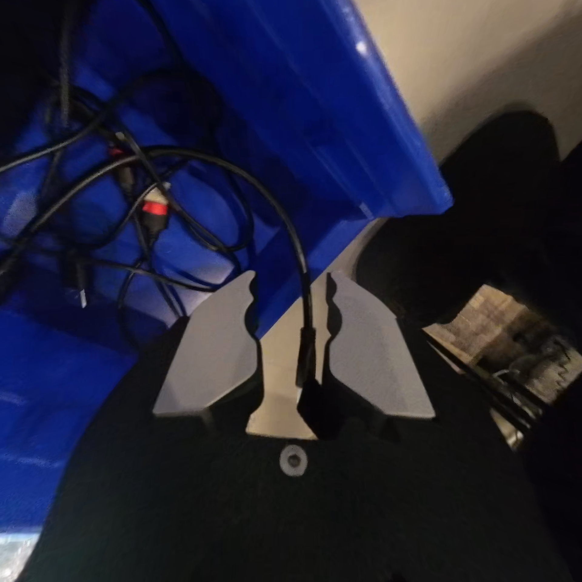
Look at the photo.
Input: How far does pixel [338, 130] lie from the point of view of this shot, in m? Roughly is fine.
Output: around 0.09 m
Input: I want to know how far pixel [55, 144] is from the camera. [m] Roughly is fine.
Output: around 0.11 m
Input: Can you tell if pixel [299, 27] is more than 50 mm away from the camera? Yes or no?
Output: yes
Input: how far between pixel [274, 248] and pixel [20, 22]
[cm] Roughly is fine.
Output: around 15 cm
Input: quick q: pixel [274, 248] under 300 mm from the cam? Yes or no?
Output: yes
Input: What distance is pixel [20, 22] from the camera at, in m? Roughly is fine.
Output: around 0.10 m
